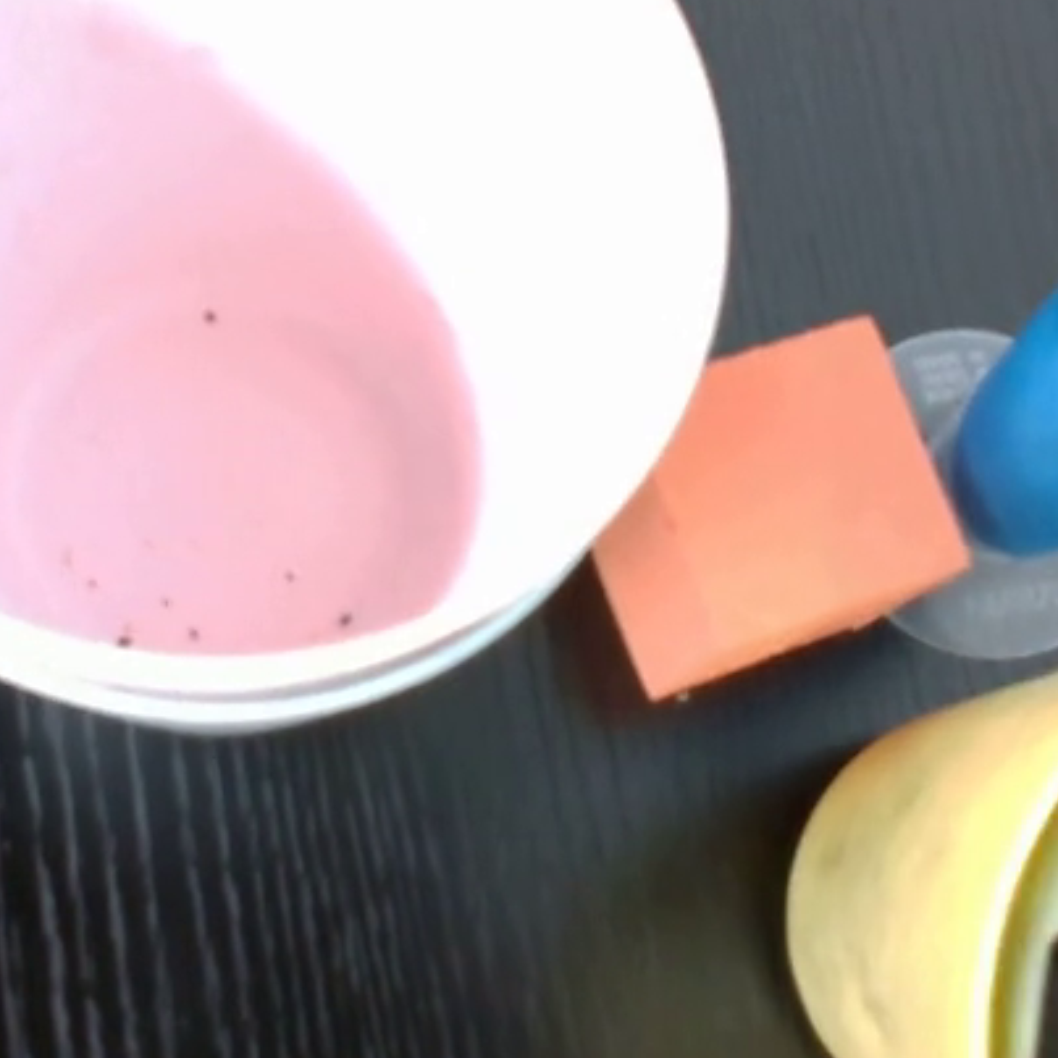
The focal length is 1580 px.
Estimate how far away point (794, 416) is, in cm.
19.1
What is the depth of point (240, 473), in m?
0.20
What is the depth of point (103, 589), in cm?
18.7
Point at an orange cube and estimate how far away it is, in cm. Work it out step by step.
Pixel: (791, 521)
Opposite edges: (599, 567), (919, 442)
Size in pixels = √((919 − 599)² + (567 − 442)²) = 344 px
Real size ≈ 4.4 cm
Distance from the camera = focal length × real size / size in pixels = 1580 × 4.4 / 344 = 20.2 cm
